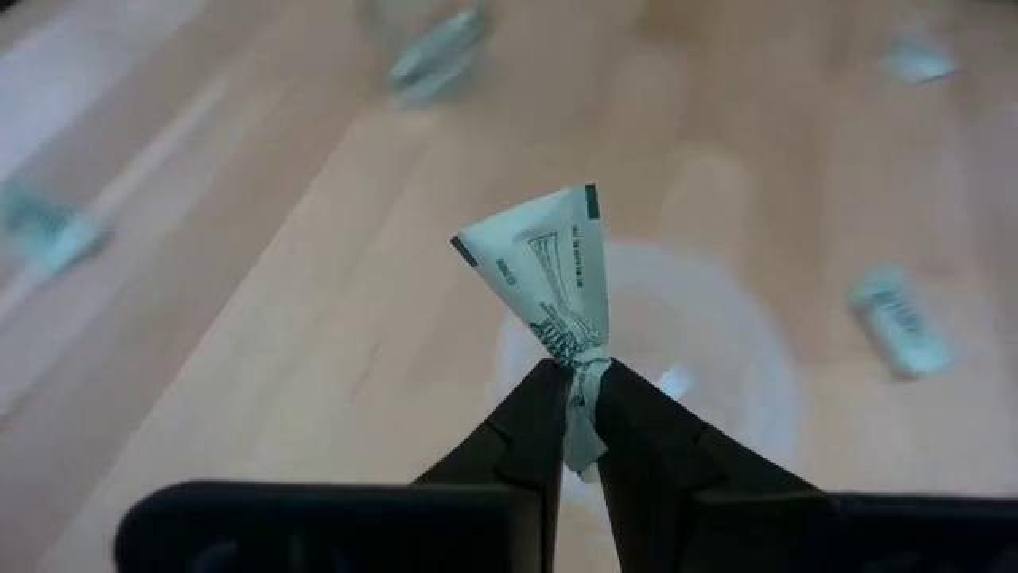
(1) Calling sorted(objects, key=lambda o: o.y) on pixel coordinates with y pointing down, which is last, the pale green packet at (913, 344) or the white packet at (532, 249)?
Solution: the pale green packet
(2) If x-coordinates increased from the right edge toward the left edge, would the pale green packet at (913, 344) have a lower x-coordinate than the white packet at (532, 249)?
Solution: yes
(3) Moving straight at a fixed speed, which of the white packet at (532, 249) or the pale green packet at (913, 344) would take the camera more seconds to touch?
Solution: the pale green packet
(4) Suppose a robot labels objects in order along a horizontal pass, and the white packet at (532, 249) gets a later label than the pale green packet at (913, 344). Did it start at the right or left?
Solution: right
